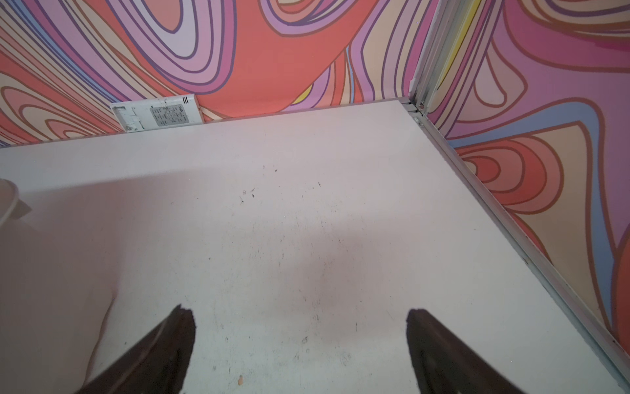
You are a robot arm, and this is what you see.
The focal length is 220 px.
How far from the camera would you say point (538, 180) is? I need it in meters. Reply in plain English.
Along the camera's viewing axis, point (538, 180) is 0.290 meters out.
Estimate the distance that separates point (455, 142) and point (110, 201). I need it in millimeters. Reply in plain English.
Measured point to point, point (455, 142) and point (110, 201) are 588 millimeters apart.
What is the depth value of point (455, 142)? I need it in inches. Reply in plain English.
Point (455, 142) lies at roughly 16.6 inches from the camera.
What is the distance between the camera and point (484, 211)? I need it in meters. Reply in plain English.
Seen from the camera, point (484, 211) lies at a depth of 0.287 meters.
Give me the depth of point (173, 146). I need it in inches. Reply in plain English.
Point (173, 146) appears at a camera distance of 15.4 inches.
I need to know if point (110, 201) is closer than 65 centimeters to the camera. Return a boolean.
True
